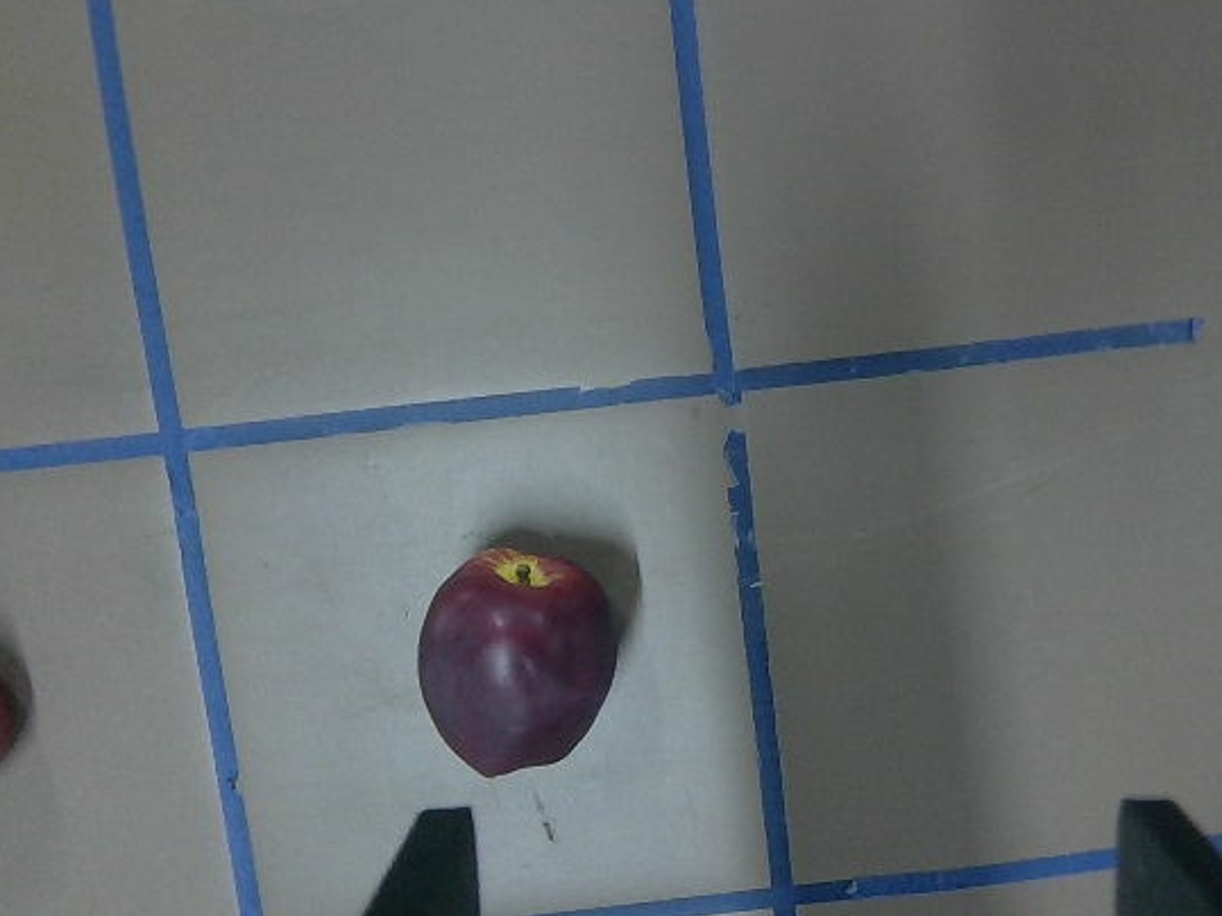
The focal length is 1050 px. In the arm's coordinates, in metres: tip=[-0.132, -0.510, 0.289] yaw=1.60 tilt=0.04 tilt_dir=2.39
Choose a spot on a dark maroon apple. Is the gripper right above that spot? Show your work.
Dark maroon apple: pixel (518, 642)
Spot straight below the gripper: (724, 521)
Offset right in the image ≈ -0.081 m
Offset up in the image ≈ -0.035 m
Image right, in the arm's axes = (cos(yaw), sin(yaw)) = (cos(1.60), sin(1.60)) = (-0.029, 1.000)
Image up, in the arm's axes = (-sin(yaw), cos(yaw)) = (-1.000, -0.029)
Move = offset right * image right + offset up * image up = -0.081 * (-0.029, 1.000) + (-0.035) * (-1.000, -0.029) = (0.037, -0.080) m
Goal = tip + move = (-0.132, -0.510) + (0.037, -0.080) = (-0.095, -0.590) m
Length of the move = sqrt(0.037^2 + (-0.080)^2) = 0.088 m
Lined up (within 0.02 m)? 0.088 >= 0.02, so no
